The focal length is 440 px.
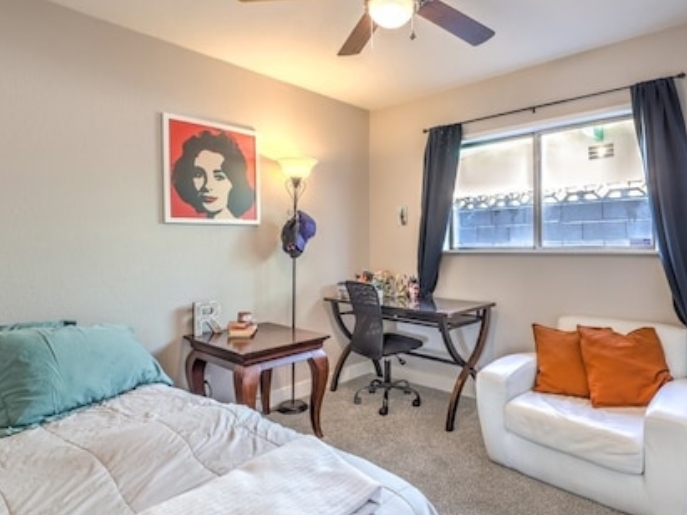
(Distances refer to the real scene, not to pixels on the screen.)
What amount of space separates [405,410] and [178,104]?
2.70m

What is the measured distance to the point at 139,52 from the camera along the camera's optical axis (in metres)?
2.80

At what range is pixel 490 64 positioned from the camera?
3043 mm

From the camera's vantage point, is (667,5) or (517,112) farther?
(517,112)

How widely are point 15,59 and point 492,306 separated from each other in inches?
132

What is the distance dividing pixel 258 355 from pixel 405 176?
2.18 metres

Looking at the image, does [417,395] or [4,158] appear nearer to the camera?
[4,158]

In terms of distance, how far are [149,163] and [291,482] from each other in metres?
2.32

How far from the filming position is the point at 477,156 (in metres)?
3.61

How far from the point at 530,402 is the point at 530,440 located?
19 centimetres

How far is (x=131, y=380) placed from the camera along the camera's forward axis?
2223mm

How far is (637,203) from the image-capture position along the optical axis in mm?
2682

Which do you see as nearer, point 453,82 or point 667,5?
point 667,5

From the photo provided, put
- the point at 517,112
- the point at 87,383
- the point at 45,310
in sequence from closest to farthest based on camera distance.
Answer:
the point at 87,383 < the point at 45,310 < the point at 517,112

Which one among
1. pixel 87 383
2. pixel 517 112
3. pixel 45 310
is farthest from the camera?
pixel 517 112

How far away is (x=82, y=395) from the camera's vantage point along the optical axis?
2013 mm

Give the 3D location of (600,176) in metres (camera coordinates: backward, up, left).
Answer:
(-2.86, 0.57, -1.81)

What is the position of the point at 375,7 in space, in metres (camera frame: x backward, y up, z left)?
(-1.76, 1.05, -0.14)

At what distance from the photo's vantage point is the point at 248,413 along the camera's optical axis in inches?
73.3

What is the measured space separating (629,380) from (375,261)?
246 centimetres

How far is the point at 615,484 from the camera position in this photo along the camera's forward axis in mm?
1962

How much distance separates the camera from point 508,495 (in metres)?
2.18

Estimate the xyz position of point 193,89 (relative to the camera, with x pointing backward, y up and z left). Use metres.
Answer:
(-3.03, 1.16, 1.01)
